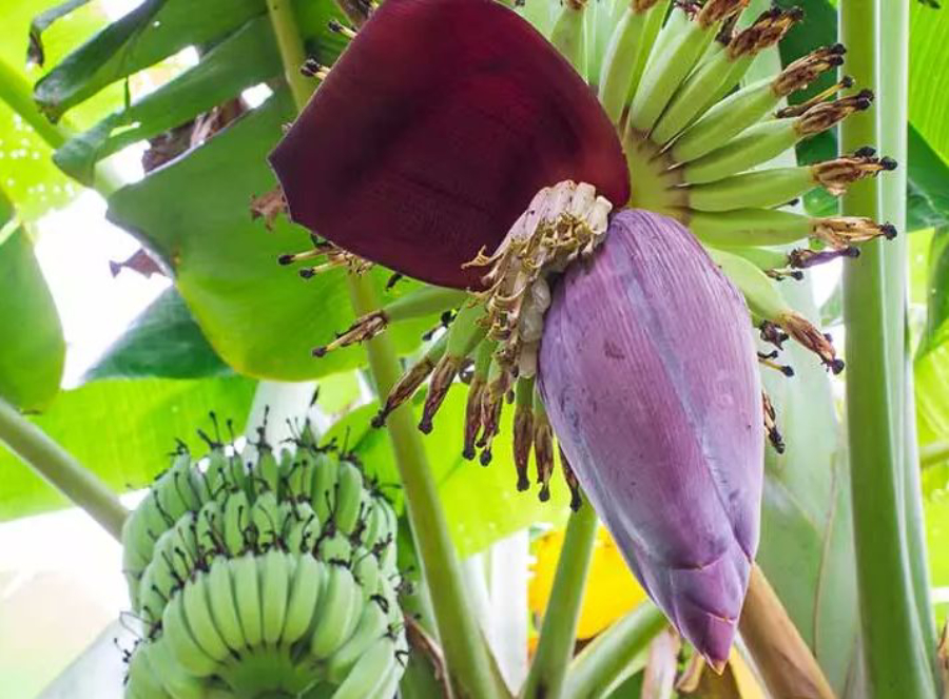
1. Is the purple banana blossom tip near column 662, row 416 small enough across to fit a 180mm opening? Answer yes or no.
yes
2. What's the depth to the purple banana blossom tip near column 662, row 416 in mm?
862mm
3. I'd like the real length of the purple banana blossom tip near column 662, row 416, please. (Unit: mm)
232mm
4. Of the two, the large green leaf near column 245, row 255 and the unripe green banana near column 396, row 314, which is closest to the camera?
the unripe green banana
